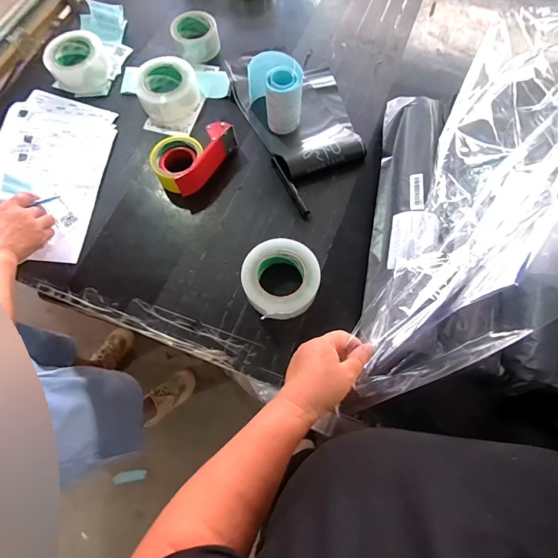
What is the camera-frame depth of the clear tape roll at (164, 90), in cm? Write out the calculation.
Edge pixels: (168, 56), (168, 125)
True span parallel to the image plane ≈ 14.6 cm
Span in pixels = 125 - 56 = 69 px
Focal length ≈ 340 px
Depth = focal length · true span / span in pixels = 340 · 14.6 / 69 = 71.9 cm
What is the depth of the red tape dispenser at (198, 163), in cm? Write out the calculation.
Edge pixels: (152, 171), (236, 142)
True span parallel to the image plane ≈ 16.9 cm
Span in pixels = √((236 - 152)² + (171 - 142)²) = 89 px
Depth = focal length · true span / span in pixels = 340 · 16.9 / 89 = 64.6 cm
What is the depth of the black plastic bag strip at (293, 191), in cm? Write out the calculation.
Edge pixels: (271, 156), (307, 218)
True span parallel to the image plane ≈ 13.6 cm
Span in pixels = √((307 - 271)² + (218 - 156)²) = 72 px
Depth = focal length · true span / span in pixels = 340 · 13.6 / 72 = 64.2 cm
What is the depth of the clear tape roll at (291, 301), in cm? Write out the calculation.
Edge pixels: (280, 238), (280, 320)
True span parallel to the image plane ≈ 13.5 cm
Span in pixels = 320 - 238 = 82 px
Depth = focal length · true span / span in pixels = 340 · 13.5 / 82 = 56.0 cm
